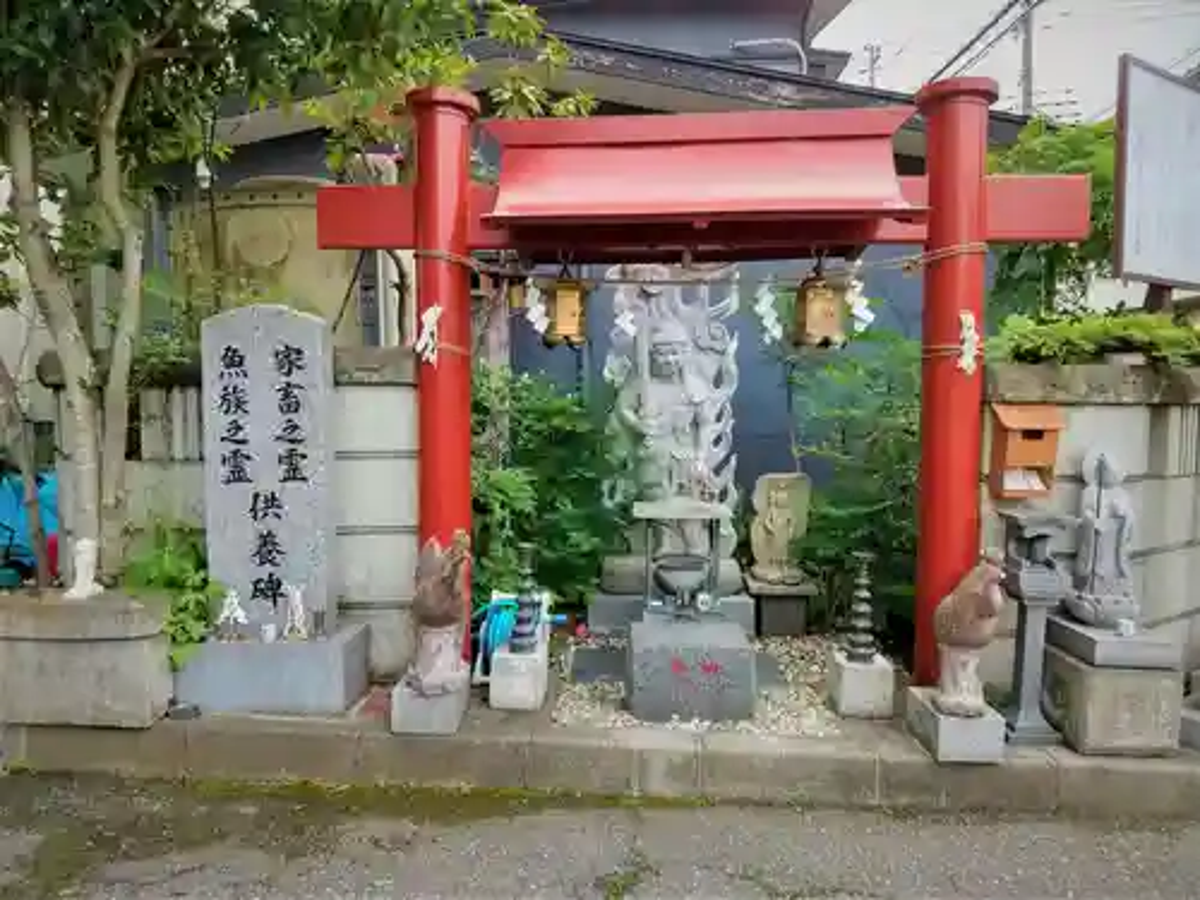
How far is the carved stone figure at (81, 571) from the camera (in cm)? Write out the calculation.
Edge pixels: (90, 537), (82, 599)
True span ≈ 39.1 cm
Span in pixels = sqrt((90 - 82)^2 + (599 - 537)^2) = 63 px
Focal length ≈ 860 px
Distance from the camera = focal length * true span / span in pixels = 860 * 39.1 / 63 = 533.7 cm
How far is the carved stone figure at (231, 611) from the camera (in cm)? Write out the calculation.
Edge pixels: (236, 591), (222, 639)
True span ≈ 32.4 cm
Span in pixels = sqrt((236 - 222)^2 + (639 - 591)^2) = 50 px
Distance from the camera = focal length * true span / span in pixels = 860 * 32.4 / 50 = 557.3 cm
